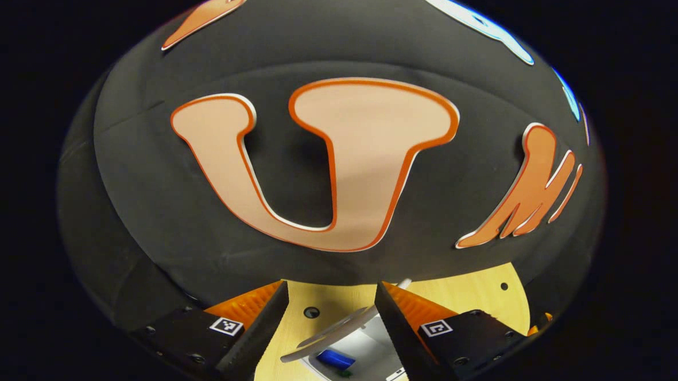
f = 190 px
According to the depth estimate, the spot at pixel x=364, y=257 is 15 inches from the camera.
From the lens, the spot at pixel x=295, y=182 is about 10 inches away.
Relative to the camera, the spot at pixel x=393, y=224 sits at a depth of 12 inches.
